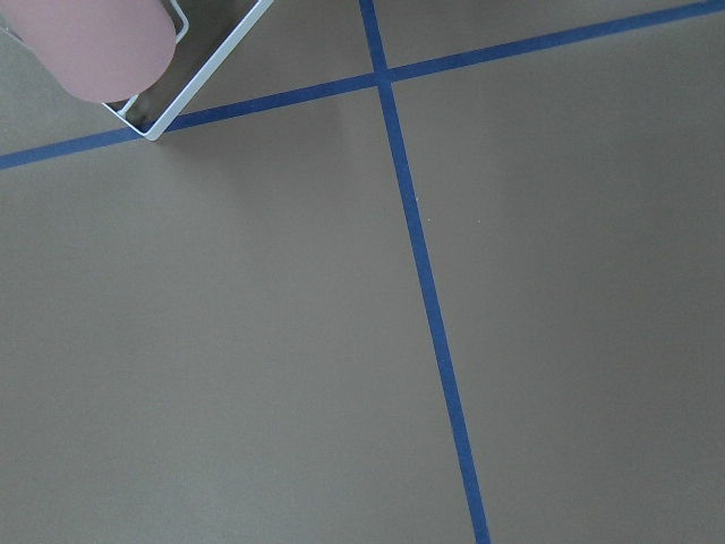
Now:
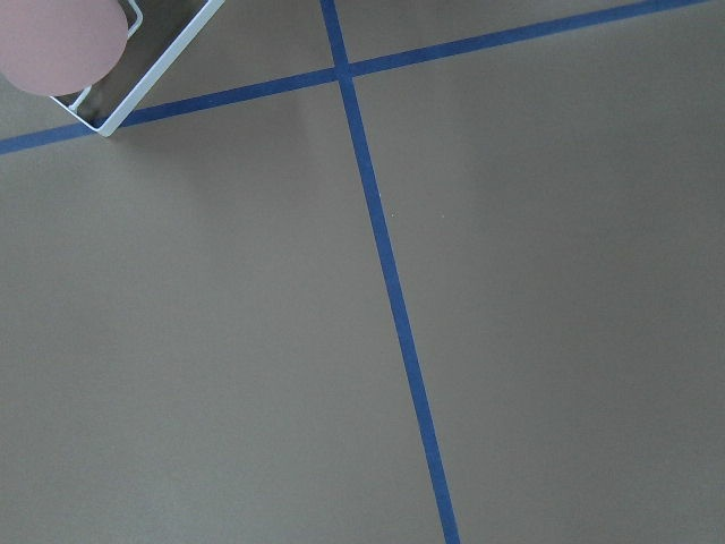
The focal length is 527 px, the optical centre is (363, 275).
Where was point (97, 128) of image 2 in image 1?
[145, 133]
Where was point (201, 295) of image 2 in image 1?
[240, 295]
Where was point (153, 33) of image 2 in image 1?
[199, 40]
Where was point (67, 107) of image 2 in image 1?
[116, 112]
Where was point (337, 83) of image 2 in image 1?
[375, 88]
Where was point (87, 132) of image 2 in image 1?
[135, 136]
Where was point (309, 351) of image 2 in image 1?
[344, 352]
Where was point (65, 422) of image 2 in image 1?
[109, 415]
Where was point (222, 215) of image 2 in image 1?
[262, 218]
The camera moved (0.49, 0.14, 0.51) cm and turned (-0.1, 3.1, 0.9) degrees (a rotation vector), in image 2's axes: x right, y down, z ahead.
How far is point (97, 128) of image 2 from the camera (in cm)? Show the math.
Match in image 1: (145, 133)
Lens distortion: small
Without the rotation = (145, 133) rotated by (0.1, -3.1, -0.9) degrees = (108, 132)
Shift in x = 108 - 97 = 11 px
Pixels from centre = 108 - 363 = -255 px
Depth = (focal length × move right - pixels from centre × move ahead) / shift = (527 × 0.49 - (-255) × 0.51) / 11 = (258.23 - (-130.05)) / 11 = 388.28 / 11 = 35.3 cm
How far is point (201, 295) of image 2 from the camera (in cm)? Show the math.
Match in image 1: (240, 295)
Lens distortion: small
Without the rotation = (240, 295) rotated by (0.1, -3.1, -0.9) degrees = (210, 297)
Shift in x = 210 - 201 = 9 px, too small to triangulate
Estimated depth ≈ 36.3 cm
